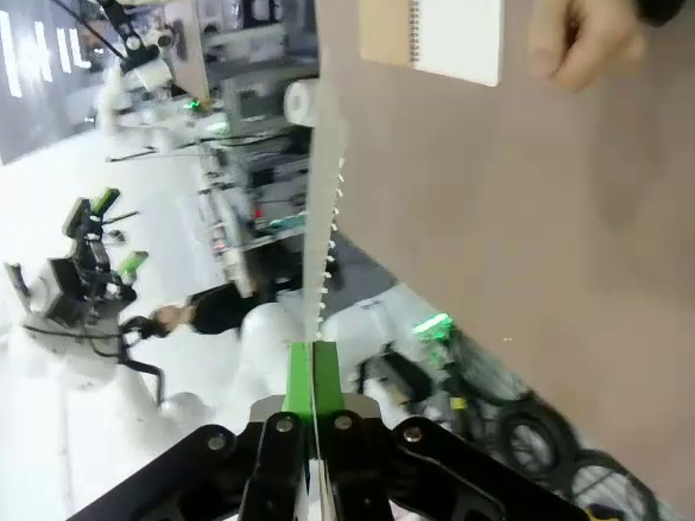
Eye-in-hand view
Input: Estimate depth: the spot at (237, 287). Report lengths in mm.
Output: 2672mm
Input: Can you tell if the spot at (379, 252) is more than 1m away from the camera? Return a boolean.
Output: false
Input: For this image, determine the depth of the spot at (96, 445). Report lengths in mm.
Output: 2234mm
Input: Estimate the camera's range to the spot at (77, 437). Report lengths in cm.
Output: 224.2cm
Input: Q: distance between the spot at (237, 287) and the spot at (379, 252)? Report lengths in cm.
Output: 205.4cm
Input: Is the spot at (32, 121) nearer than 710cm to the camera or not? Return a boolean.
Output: true
